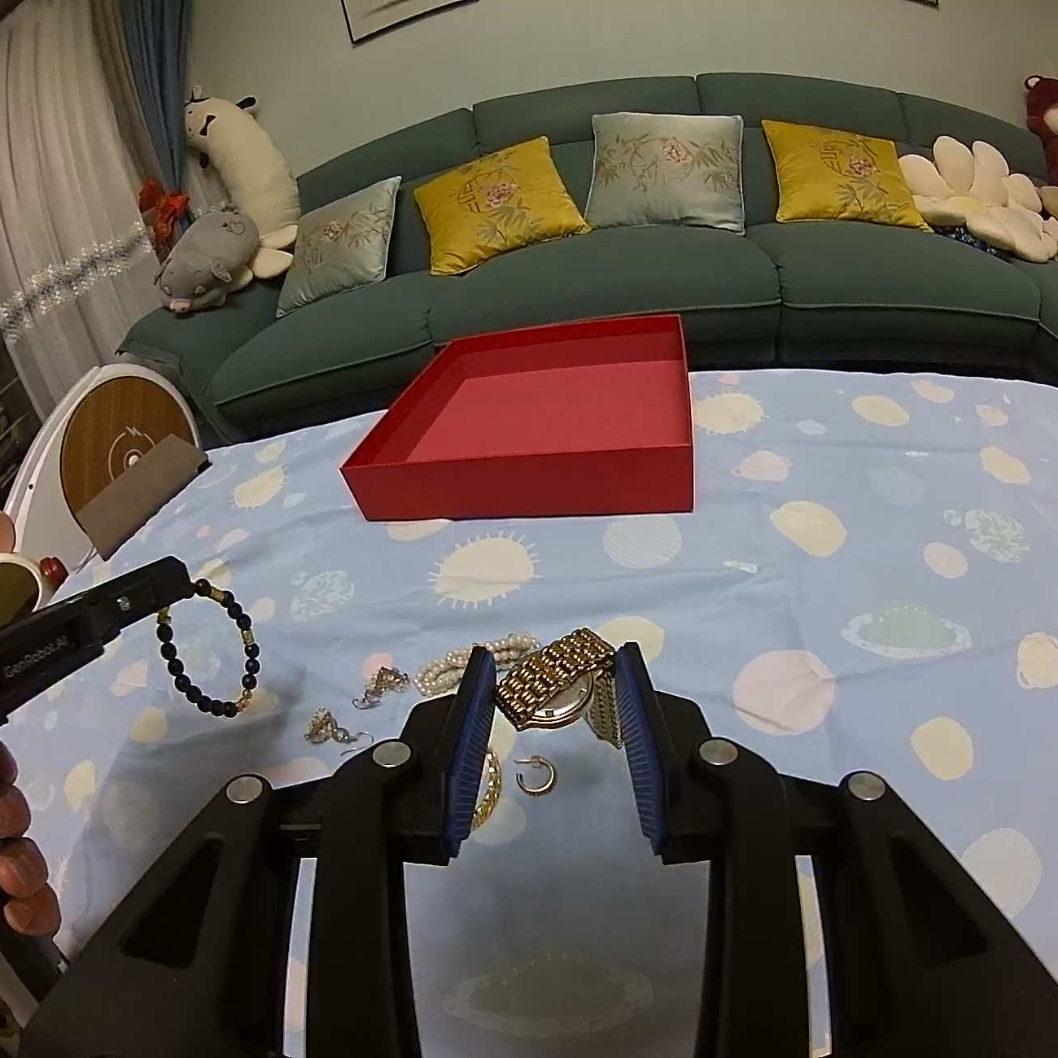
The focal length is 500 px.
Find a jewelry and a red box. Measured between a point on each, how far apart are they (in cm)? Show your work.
Jewelry: at (206, 589), depth ≈ 18.4 cm
Red box: at (553, 420), depth ≈ 42.4 cm
Difference across the image ≈ 19.6 cm
Depth difference = 42.4 − 18.4 = 24.0 cm
Distance = √(difference across the image² + depth difference²) = √(19.6² + 24.0²) = 31.0 cm
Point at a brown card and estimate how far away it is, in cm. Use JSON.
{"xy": [133, 497], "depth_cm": 50.1}
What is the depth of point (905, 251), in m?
0.736
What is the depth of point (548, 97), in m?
1.115
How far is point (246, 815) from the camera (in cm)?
5.3
